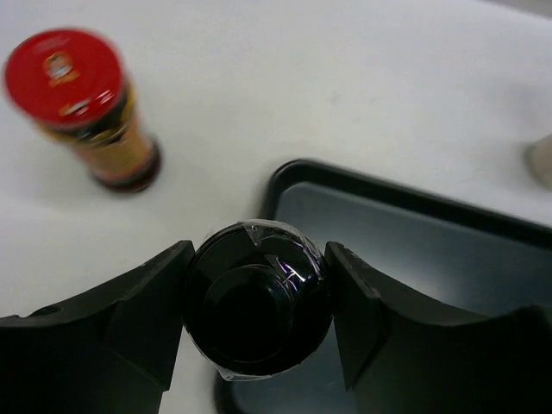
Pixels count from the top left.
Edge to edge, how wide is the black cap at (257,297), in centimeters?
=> I'd put it at 5.3 cm.
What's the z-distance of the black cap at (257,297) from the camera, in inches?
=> Around 4.3 in.
